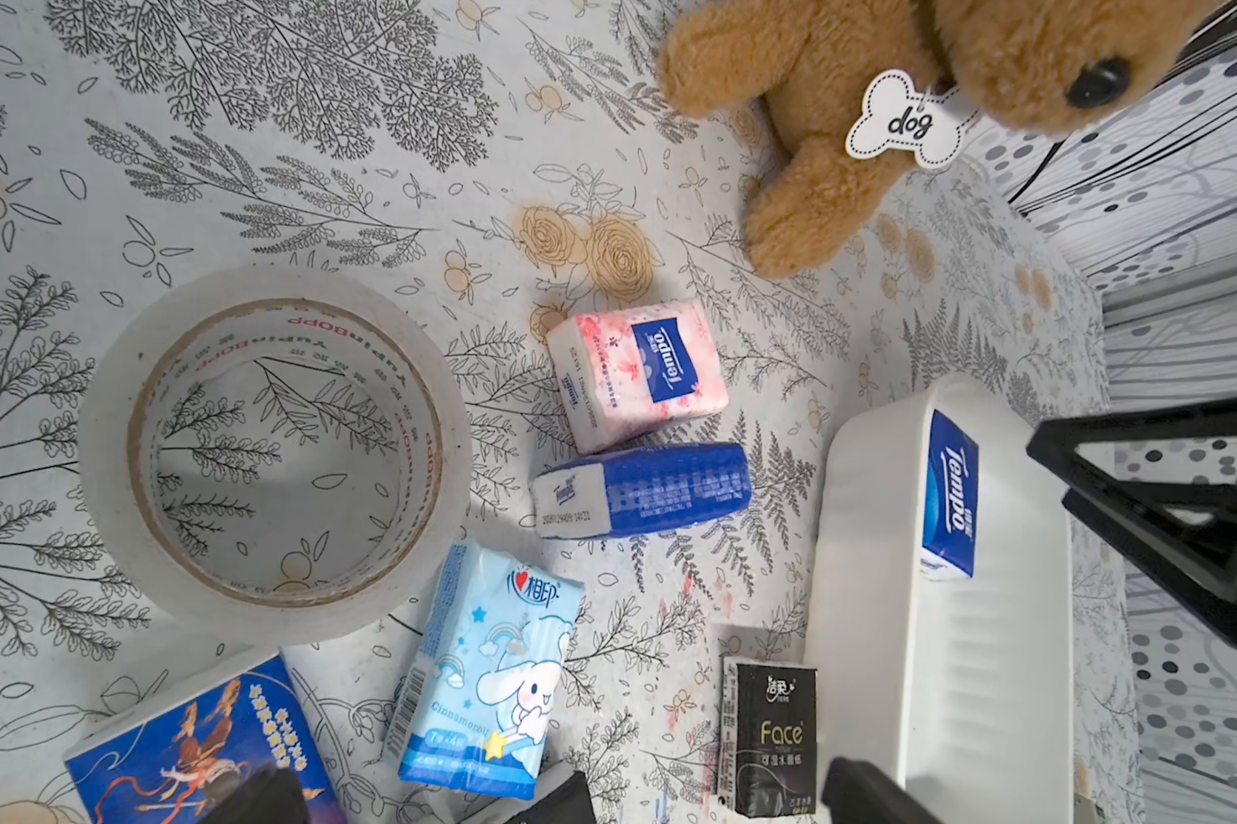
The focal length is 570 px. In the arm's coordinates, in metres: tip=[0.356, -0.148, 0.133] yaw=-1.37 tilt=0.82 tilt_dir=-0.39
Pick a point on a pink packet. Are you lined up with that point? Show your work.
Pink packet: pixel (637, 375)
Spot straight below the gripper: (375, 680)
Error right in the picture ≈ 0.094 m
Error up in the picture ≈ 0.110 m
Picture right, in the arm's axes = (cos(yaw), sin(yaw)) = (cos(-1.37), sin(-1.37)) = (0.199, -0.980)
Picture up, in the arm's axes = (-sin(yaw), cos(yaw)) = (0.980, 0.199)
Move = error right × picture right + error up × picture up = 0.094 × (0.199, -0.980) + 0.110 × (0.980, 0.199) = (0.127, -0.070) m
Goal = tip + move = (0.356, -0.148) + (0.127, -0.070) = (0.483, -0.218) m
Length of the move = √(0.127² + (-0.070)²) = 0.145 m
Lined up (within 0.02 m)? 0.145 ≥ 0.02, so no
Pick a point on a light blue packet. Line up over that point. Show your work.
Light blue packet: pixel (487, 668)
Spot straight below the gripper: (375, 680)
Error right in the picture ≈ 0.029 m
Error up in the picture ≈ 0.005 m
Picture right, in the arm's axes = (cos(yaw), sin(yaw)) = (cos(-1.37), sin(-1.37)) = (0.199, -0.980)
Picture up, in the arm's axes = (-sin(yaw), cos(yaw)) = (0.980, 0.199)
Move = error right × picture right + error up × picture up = 0.029 × (0.199, -0.980) + 0.005 × (0.980, 0.199) = (0.011, -0.027) m
Goal = tip + move = (0.356, -0.148) + (0.011, -0.027) = (0.367, -0.175) m
Length of the move = √(0.011² + (-0.027)²) = 0.029 m
Lined up already (within 0.02 m)? 0.029 ≥ 0.02, so no
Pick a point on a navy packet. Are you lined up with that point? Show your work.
Navy packet: pixel (644, 489)
Spot straight below the gripper: (375, 680)
Error right in the picture ≈ 0.079 m
Error up in the picture ≈ 0.062 m
Picture right, in the arm's axes = (cos(yaw), sin(yaw)) = (cos(-1.37), sin(-1.37)) = (0.199, -0.980)
Picture up, in the arm's axes = (-sin(yaw), cos(yaw)) = (0.980, 0.199)
Move = error right × picture right + error up × picture up = 0.079 × (0.199, -0.980) + 0.062 × (0.980, 0.199) = (0.076, -0.065) m
Goal = tip + move = (0.356, -0.148) + (0.076, -0.065) = (0.432, -0.213) m
Length of the move = √(0.076² + (-0.065)²) = 0.100 m
Lined up (within 0.02 m)? 0.100 ≥ 0.02, so no
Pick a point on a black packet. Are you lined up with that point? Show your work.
Black packet: pixel (771, 735)
Spot straight below the gripper: (375, 680)
Error right in the picture ≈ 0.172 m
Error up in the picture ≈ -0.034 m
Picture right, in the arm's axes = (cos(yaw), sin(yaw)) = (cos(-1.37), sin(-1.37)) = (0.199, -0.980)
Picture up, in the arm's axes = (-sin(yaw), cos(yaw)) = (0.980, 0.199)
Move = error right × picture right + error up × picture up = 0.172 × (0.199, -0.980) + (-0.034) × (0.980, 0.199) = (0.001, -0.175) m
Goal = tip + move = (0.356, -0.148) + (0.001, -0.175) = (0.357, -0.323) m
Length of the move = √(0.001² + (-0.175)²) = 0.175 m
Lined up (within 0.02 m)? 0.175 ≥ 0.02, so no
